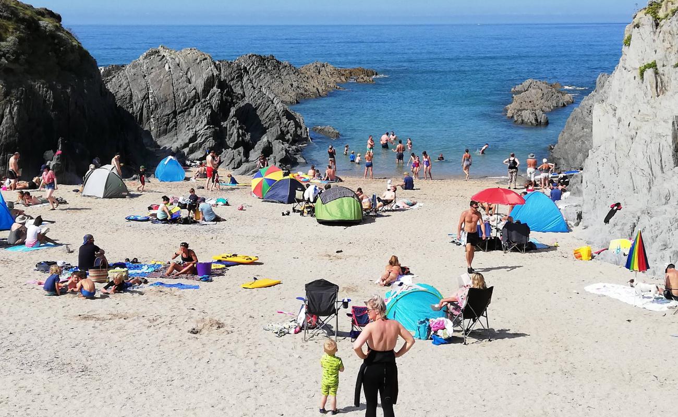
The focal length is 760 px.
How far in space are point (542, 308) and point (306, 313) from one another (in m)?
4.59

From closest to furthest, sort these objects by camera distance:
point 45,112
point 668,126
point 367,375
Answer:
point 367,375, point 668,126, point 45,112

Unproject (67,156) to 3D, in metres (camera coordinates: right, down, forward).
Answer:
(-10.05, -1.94, 27.89)

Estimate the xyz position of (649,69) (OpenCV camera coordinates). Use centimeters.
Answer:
(911, -408, 2219)

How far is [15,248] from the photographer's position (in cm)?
1761

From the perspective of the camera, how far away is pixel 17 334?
39.1 ft

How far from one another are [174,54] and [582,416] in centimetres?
3364

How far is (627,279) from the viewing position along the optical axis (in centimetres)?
1570

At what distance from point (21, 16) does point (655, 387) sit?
26766mm

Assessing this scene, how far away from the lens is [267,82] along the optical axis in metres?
68.5

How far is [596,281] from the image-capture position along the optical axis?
15609 millimetres

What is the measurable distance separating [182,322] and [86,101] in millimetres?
20077

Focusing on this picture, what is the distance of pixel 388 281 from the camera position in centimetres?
1525

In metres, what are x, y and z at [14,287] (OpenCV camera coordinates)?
(-6.21, 1.51, 14.47)

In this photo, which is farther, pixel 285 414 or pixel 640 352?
pixel 640 352

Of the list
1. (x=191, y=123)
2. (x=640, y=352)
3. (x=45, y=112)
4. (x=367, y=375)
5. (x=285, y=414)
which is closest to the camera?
(x=367, y=375)

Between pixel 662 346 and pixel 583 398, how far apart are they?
8.85 feet

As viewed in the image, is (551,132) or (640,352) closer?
(640,352)

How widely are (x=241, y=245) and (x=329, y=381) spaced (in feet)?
34.3

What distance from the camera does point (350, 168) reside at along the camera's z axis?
1421 inches

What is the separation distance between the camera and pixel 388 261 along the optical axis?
17062mm

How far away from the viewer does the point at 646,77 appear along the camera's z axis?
72.7 feet
